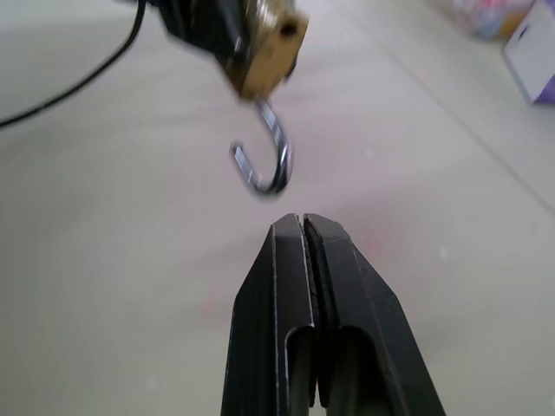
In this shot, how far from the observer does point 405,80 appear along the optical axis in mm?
325

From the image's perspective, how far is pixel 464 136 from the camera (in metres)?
0.282

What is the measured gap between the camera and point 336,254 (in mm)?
71

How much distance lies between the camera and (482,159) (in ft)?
0.875

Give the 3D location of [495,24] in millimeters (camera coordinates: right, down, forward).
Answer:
(230, -189, 349)

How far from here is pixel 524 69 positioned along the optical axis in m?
0.324

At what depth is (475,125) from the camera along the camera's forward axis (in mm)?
291

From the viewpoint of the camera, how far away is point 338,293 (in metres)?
0.062

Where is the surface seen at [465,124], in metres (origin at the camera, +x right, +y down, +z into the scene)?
(0.165, -0.072, 0.291)

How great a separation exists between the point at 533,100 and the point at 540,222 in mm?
143

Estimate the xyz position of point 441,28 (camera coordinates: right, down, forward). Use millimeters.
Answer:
(191, -204, 383)

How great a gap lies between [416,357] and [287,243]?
0.033 meters

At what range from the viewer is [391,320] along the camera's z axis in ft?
0.200

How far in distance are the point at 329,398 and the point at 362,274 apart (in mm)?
25

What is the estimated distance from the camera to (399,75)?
12.91 inches

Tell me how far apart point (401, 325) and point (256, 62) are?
8.6 centimetres
